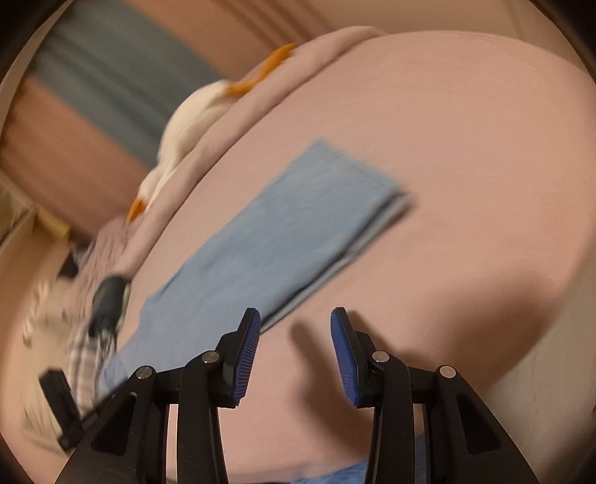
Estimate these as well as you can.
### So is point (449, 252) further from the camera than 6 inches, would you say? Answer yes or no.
no

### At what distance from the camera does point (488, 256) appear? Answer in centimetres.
It's about 7.9 centimetres away.

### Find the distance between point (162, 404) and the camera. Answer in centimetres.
Close to 5.6 centimetres.

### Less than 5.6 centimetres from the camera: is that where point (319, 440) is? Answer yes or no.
no

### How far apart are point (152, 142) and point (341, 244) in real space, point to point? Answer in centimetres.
Just about 147.3 centimetres.

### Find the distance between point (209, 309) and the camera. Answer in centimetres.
About 20.1 centimetres from the camera.

